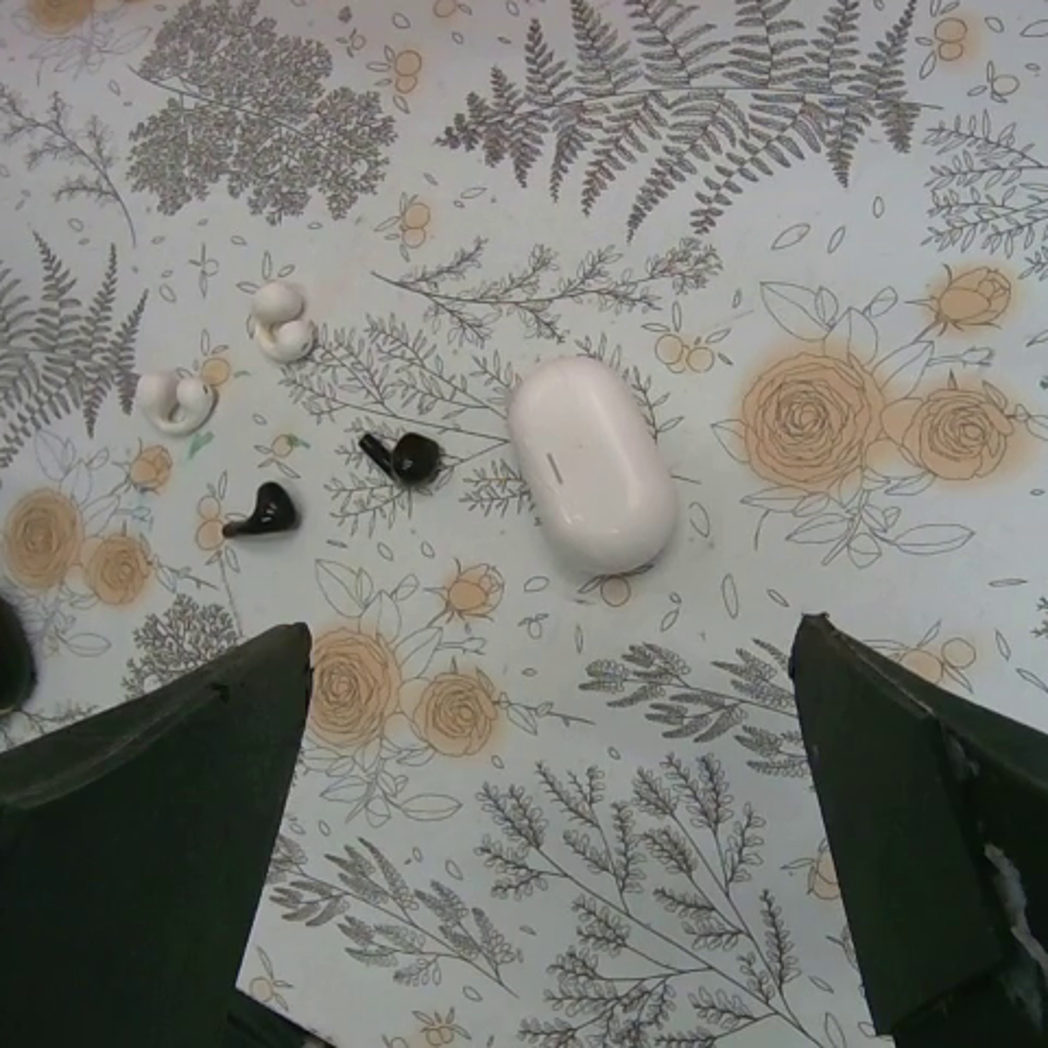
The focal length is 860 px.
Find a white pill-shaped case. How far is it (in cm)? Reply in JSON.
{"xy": [592, 463], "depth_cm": 24.5}
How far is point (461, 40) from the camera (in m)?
0.303
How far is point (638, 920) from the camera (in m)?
0.250
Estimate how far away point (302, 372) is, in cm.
30.6
